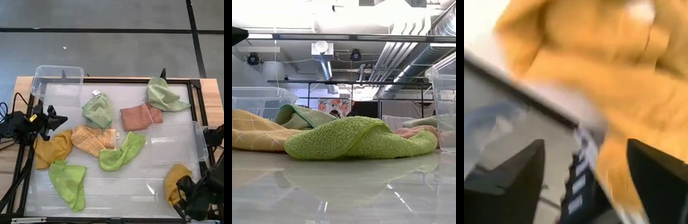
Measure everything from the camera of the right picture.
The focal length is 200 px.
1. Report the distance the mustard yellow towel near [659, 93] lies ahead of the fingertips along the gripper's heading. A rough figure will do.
7cm
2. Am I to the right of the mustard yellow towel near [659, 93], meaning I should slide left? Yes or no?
no
